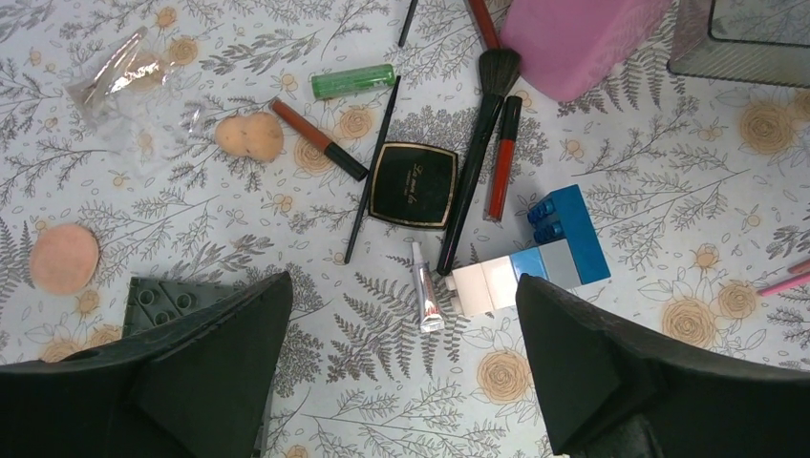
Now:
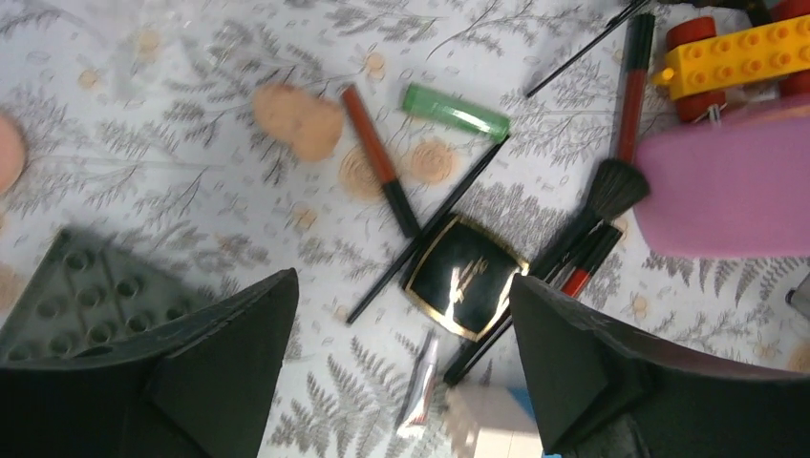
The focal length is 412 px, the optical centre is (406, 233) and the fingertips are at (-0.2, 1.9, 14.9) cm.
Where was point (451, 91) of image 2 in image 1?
[345, 69]
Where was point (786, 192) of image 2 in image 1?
out of view
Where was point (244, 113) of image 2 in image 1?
[218, 153]
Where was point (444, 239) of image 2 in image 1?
[382, 163]
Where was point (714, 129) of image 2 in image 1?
out of view
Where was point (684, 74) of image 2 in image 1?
out of view
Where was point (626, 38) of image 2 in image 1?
out of view
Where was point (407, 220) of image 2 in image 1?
[354, 168]
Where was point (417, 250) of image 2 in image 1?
[370, 184]
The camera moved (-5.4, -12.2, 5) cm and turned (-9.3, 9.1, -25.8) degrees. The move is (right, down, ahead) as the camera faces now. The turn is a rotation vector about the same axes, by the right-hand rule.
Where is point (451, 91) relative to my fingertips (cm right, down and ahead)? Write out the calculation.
Match in image 1: (345, 69)
Lens distortion: small
Corrected for the turn = (345, 69) rotated by (9.3, -9.1, 25.8) degrees = (373, -45)
Disparity in y = -45 − 91 = -136 px
Pixels from centre = -45 − 233 = -278 px
Depth = (focal length × move down − pixels from centre × move ahead) / disparity = (412 × (-12.2) − (-278) × 5) / (-136) = (-5026.4 − (-1390)) / (-136) = -3636.4 / (-136) = 26.7 cm
Right of the camera = (x − centre x) × depth / focal length = (451 − 406) × 26.7 / 412 = 2.9 cm
Down from the camera = (y − centre y) × depth / focal length = (91 − 233) × 26.7 / 412 = -9.2 cm
From the fingertips = (right, down, depth) − fingertips = (2.9, -9.2, 26.7) − (-0.2, 1.9, 14.9) = (3.1, -11.1, 11.8) cm
Between the fingers? no
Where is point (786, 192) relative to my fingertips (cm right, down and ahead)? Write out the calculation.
Match in image 1: out of view, so can't triangulate
Depth by eye ≈ 20.2 cm
Right of the camera ≈ 18.9 cm
Down from the camera ≈ -2.1 cm
From the fingertips = (right, down, depth) − fingertips = (18.9, -2.1, 20.2) − (-0.2, 1.9, 14.9) = (19.1, -4.0, 5.3) cm
Between the fingers? no
